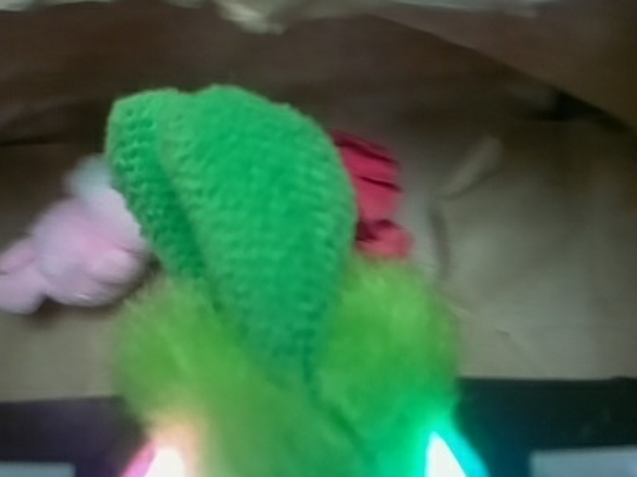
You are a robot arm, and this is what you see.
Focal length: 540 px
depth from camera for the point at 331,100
21.3 cm.
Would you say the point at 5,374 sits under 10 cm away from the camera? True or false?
False.
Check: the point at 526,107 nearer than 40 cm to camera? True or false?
True.
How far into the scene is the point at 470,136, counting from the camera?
22.0 cm.
